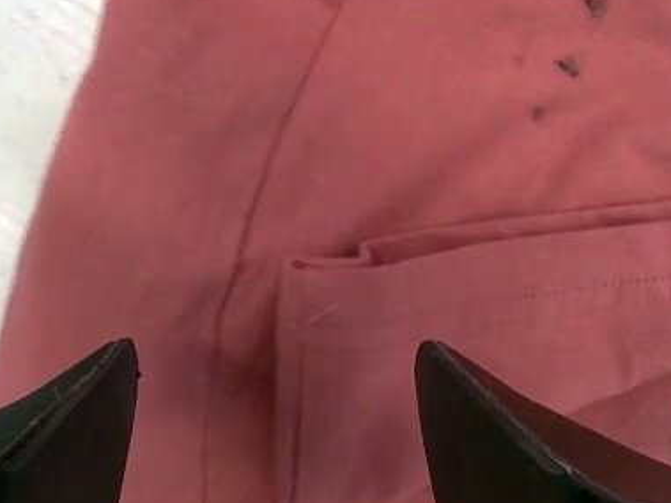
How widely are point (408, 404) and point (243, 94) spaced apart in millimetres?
96

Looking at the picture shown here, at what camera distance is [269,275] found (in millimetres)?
193

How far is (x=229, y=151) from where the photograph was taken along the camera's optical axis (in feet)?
0.624

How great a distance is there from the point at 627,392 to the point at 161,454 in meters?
0.132

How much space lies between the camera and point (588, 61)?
186 mm

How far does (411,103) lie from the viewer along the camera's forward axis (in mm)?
188

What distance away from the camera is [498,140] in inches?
7.43

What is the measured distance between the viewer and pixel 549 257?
0.192 m

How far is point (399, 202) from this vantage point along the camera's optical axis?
19.0 cm

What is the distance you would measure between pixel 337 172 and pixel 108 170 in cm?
6.4

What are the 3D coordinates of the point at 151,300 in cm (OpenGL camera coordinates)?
(-5.2, -1.4, -19.4)

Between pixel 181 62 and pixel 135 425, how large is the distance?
4.10 inches

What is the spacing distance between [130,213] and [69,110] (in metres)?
0.033

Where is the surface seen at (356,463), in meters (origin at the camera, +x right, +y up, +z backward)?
(0.006, -0.059, -0.193)

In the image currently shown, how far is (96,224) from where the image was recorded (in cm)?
19.3

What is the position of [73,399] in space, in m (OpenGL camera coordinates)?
(-0.039, -0.022, -0.102)

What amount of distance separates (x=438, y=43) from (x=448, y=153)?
0.094 feet

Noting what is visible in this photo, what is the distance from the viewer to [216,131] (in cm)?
19.0
